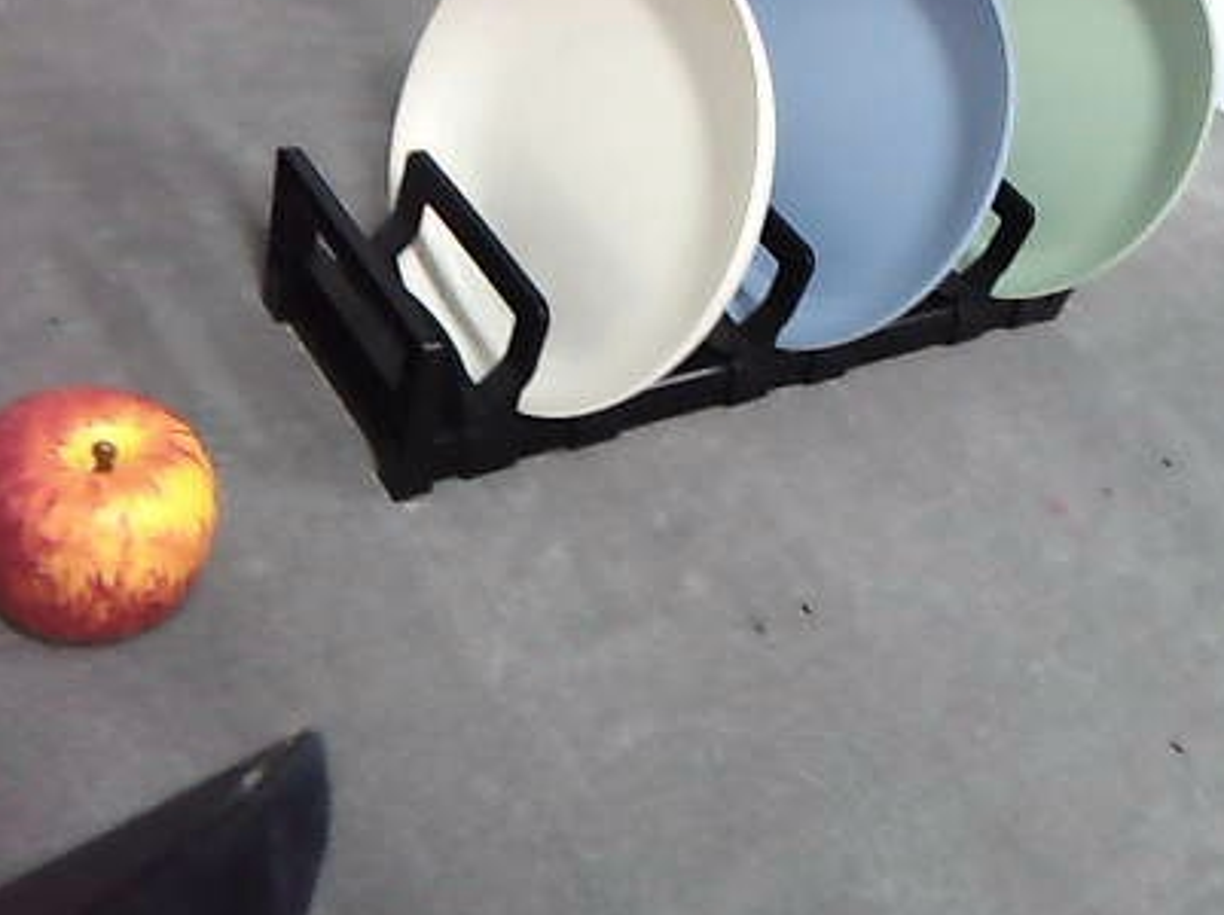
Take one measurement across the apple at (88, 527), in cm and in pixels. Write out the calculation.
Physical size ≈ 7.9 cm
Edge pixels: (88, 385), (88, 642)
Apparent size = 642 - 385 = 257 px
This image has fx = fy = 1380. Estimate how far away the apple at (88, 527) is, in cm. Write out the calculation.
Depth = focal length * physical size / apparent size = 1380 * 7.9 / 257 = 42.4 cm
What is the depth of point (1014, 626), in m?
0.592
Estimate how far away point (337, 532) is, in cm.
50.9
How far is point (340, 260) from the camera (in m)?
0.513
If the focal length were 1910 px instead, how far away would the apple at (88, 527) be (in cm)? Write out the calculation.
Depth = focal length * physical size / apparent size = 1910 * 7.9 / 257 = 58.7 cm
